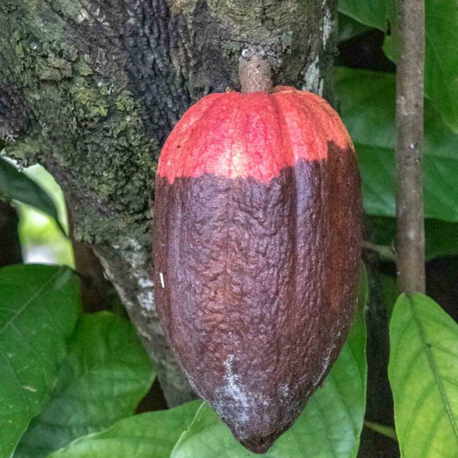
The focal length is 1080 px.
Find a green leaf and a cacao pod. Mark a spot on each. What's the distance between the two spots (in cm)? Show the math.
Green leaf: at (448, 155), depth ≈ 71.9 cm
Cacao pod: at (257, 252), depth ≈ 47.5 cm
Gap across the image ≈ 13.9 cm
Depth gap = 71.9 - 47.5 = 24.4 cm
Distance = sqrt(gap across the image^2 + depth gap^2) = sqrt(13.9^2 + 24.4^2) = 28.1 cm
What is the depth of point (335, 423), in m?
0.590
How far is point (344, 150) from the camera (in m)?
0.498
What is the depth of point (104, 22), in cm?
52.9
